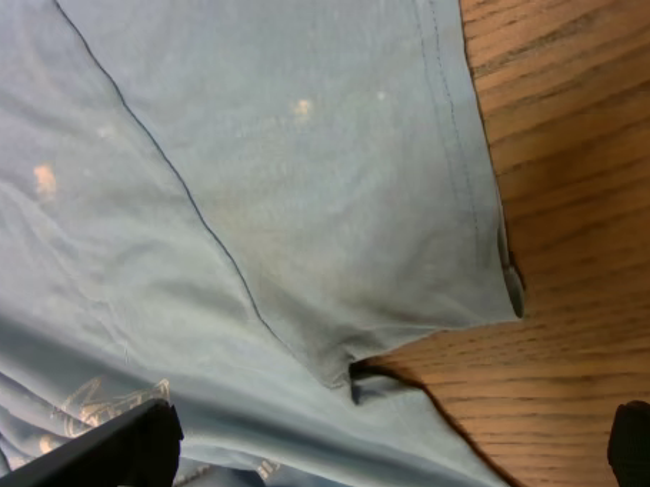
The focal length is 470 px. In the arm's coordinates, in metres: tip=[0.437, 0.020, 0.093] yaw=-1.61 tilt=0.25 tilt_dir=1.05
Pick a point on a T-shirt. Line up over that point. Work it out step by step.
T-shirt: at (222, 223)
Going straight down, the gripper lands at: (450, 269)
Error right in the picture ~ -0.104 m
Error up in the picture ~ 0.013 m
Picture right, in the arm's axes = (cos(yaw), sin(yaw)) = (cos(-1.61), sin(-1.61)) = (-0.039, -0.999)
Picture up, in the arm's axes = (-sin(yaw), cos(yaw)) = (0.999, -0.039)
Move = error right * picture right + error up * picture up = -0.104 * (-0.039, -0.999) + 0.013 * (0.999, -0.039) = (0.017, 0.103) m
Goal = tip + move = (0.437, 0.020) + (0.017, 0.103) = (0.454, 0.123) m
Distance to move = sqrt(0.017**2 + 0.103**2) = 0.104 m
Lined up before the move (within 0.02 m)? 0.104 >= 0.02, so no
